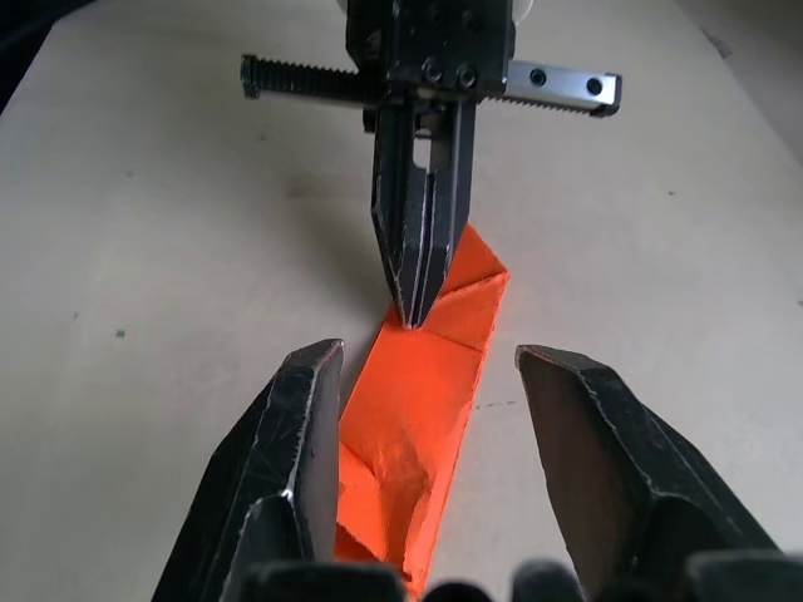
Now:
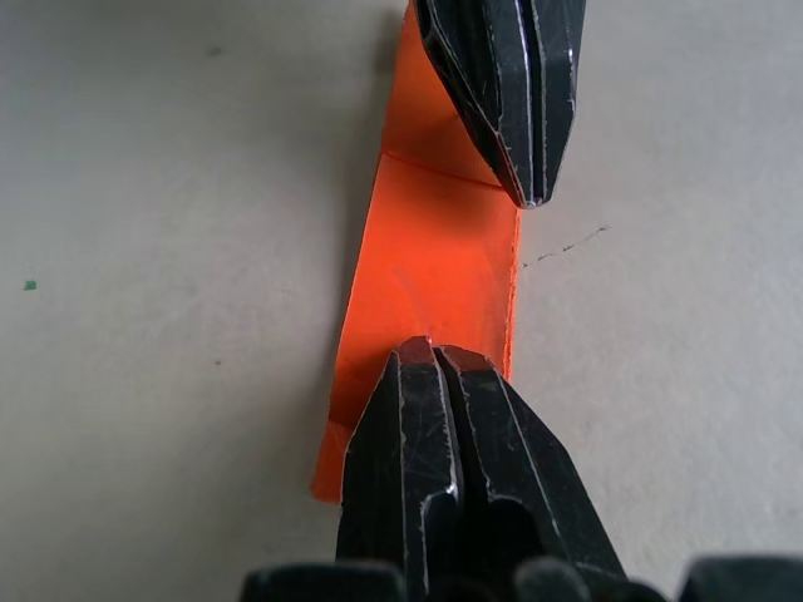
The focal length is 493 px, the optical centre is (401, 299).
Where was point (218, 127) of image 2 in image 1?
[284, 252]
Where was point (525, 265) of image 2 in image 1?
[477, 407]
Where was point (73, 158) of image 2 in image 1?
[174, 247]
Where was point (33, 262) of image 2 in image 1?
[126, 316]
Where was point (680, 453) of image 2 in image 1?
hidden
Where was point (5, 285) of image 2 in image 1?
[102, 327]
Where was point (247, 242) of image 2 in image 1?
[285, 341]
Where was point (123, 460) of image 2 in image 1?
[156, 480]
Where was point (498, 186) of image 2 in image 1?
[471, 346]
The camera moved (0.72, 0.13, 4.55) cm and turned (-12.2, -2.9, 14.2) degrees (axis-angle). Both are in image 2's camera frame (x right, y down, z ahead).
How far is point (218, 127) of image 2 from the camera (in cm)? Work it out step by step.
Same point in image 1: (284, 252)
Lens distortion: small
With the camera's turn undone = (284, 252) rotated by (12.2, 2.9, -14.2) degrees = (285, 173)
Disparity in x = 285 − 218 = 67 px
Pixels from centre = 285 − 401 = -116 px
Depth = (focal length × move right − pixels from centre × move ahead) / disparity = (493 × 0.72 − (-116) × 4.55) / 67 = (354.96 − (-527.8)) / 67 = 882.76 / 67 = 13.2 cm
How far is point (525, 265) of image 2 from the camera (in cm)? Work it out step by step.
Same point in image 1: (477, 407)
Lens distortion: small
With the camera's turn undone = (477, 407) rotated by (12.2, 2.9, -14.2) degrees = (512, 277)
Disparity in x = 512 − 525 = -13 px
Pixels from centre = 512 − 401 = 111 px
Depth = (focal length × move right − pixels from centre × move ahead) / disparity = (493 × 0.72 − 111 × 4.55) / (-13) = (354.96 − 505.05) / (-13) = -150.09 / (-13) = 11.5 cm
